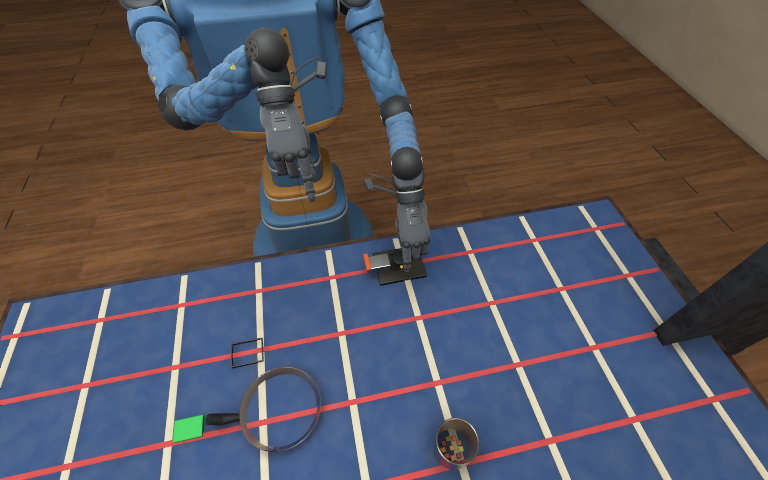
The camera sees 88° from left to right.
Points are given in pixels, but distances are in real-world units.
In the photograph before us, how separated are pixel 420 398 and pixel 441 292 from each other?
27.0 centimetres

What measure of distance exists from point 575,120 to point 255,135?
226.1cm

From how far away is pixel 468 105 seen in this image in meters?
2.748

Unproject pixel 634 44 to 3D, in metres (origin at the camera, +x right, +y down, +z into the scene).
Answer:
(2.032, -1.586, 3.212)

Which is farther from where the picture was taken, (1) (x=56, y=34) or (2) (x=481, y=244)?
(1) (x=56, y=34)

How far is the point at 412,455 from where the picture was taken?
792 millimetres

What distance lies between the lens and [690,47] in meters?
2.757

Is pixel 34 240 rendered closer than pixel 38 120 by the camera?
Yes

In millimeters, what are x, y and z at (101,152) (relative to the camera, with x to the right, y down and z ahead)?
(-1756, -544, 2461)

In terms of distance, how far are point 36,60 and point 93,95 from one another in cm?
81.1

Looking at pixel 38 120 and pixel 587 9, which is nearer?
pixel 38 120

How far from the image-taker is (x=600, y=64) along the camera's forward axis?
10.051ft

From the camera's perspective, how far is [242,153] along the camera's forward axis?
2453 millimetres

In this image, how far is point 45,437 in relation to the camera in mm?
813

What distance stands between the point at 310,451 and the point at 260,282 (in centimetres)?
42.8

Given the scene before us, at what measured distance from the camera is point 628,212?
7.085 ft

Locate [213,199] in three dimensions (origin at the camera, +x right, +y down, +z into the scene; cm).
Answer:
(-95.7, -22.7, 222.2)

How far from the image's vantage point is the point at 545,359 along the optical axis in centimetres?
90.5

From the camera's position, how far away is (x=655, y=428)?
32.33 inches

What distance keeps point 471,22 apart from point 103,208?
317.3cm

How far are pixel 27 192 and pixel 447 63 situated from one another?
9.428ft

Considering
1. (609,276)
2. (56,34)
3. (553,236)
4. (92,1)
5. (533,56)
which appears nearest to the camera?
(609,276)

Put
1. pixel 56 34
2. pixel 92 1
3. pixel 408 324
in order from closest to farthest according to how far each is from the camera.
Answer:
pixel 408 324 < pixel 56 34 < pixel 92 1
